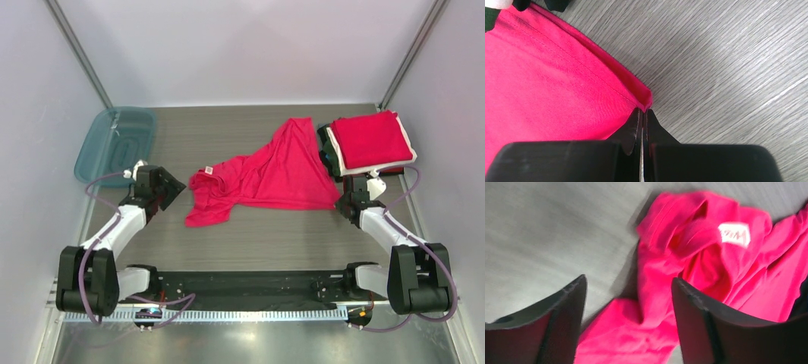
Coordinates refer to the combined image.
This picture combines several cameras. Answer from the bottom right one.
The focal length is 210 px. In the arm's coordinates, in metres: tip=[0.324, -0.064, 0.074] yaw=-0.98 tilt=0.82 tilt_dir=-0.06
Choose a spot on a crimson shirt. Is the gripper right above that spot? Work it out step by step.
Crimson shirt: pixel (648, 286)
Where the gripper would land: (594, 260)
Offset right in the picture ≈ 0.046 m
Offset up in the picture ≈ -0.028 m
Picture right, in the arm's axes = (cos(yaw), sin(yaw)) = (cos(-0.98), sin(-0.98)) = (0.557, -0.830)
Picture up, in the arm's axes = (-sin(yaw), cos(yaw)) = (0.830, 0.557)
Move = offset right × picture right + offset up × picture up = 0.046 × (0.557, -0.830) + (-0.028) × (0.830, 0.557) = (0.002, -0.054) m
Target = tip + move = (0.324, -0.064) + (0.002, -0.054) = (0.326, -0.118) m
Distance to move = √(0.002² + (-0.054)²) = 0.054 m
Lined up (within 0.02 m)? 0.054 ≥ 0.02, so no
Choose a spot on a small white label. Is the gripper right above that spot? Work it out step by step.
Small white label: pixel (734, 234)
Where the gripper would land: (594, 260)
Offset right in the picture ≈ 0.131 m
Offset up in the picture ≈ 0.022 m
Picture right, in the arm's axes = (cos(yaw), sin(yaw)) = (cos(-0.98), sin(-0.98)) = (0.557, -0.830)
Picture up, in the arm's axes = (-sin(yaw), cos(yaw)) = (0.830, 0.557)
Move = offset right × picture right + offset up × picture up = 0.131 × (0.557, -0.830) + 0.022 × (0.830, 0.557) = (0.091, -0.096) m
Target = tip + move = (0.324, -0.064) + (0.091, -0.096) = (0.415, -0.160) m
Distance to move = √(0.091² + (-0.096)²) = 0.132 m
Lined up (within 0.02 m)? 0.132 ≥ 0.02, so no
